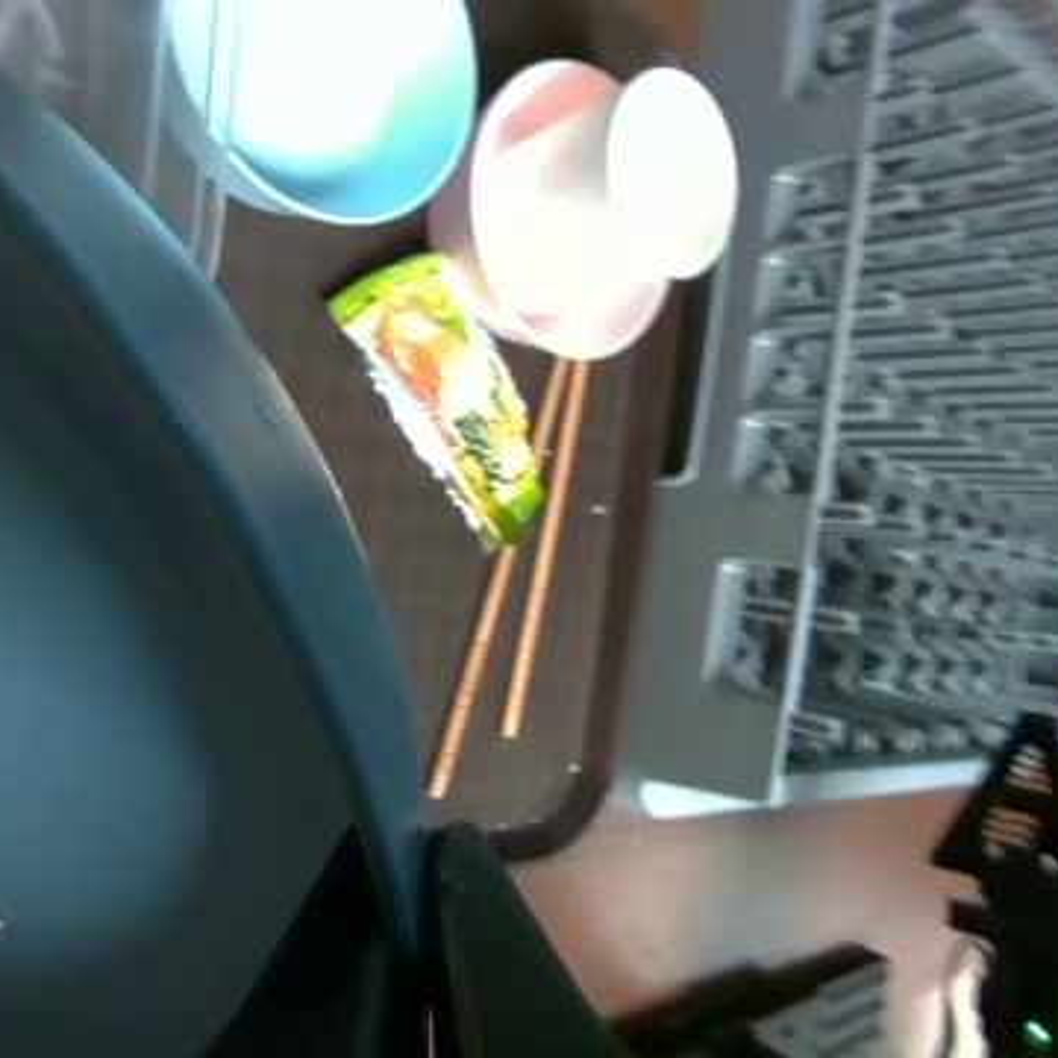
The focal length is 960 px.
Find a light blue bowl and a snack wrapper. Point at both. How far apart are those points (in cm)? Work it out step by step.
Light blue bowl: at (324, 98), depth ≈ 36.9 cm
Snack wrapper: at (442, 377), depth ≈ 40.6 cm
Gap in the image plane ≈ 11.3 cm
Depth gap = 40.6 - 36.9 = 3.7 cm
Straight-line distance = √(gap in the image plane² + depth gap²) = √(11.3² + 3.7²) = 11.9 cm
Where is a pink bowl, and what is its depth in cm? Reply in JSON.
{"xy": [559, 86], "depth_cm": 39.2}
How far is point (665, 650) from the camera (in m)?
0.474
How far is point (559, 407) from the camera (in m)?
0.461
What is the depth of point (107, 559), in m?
0.117
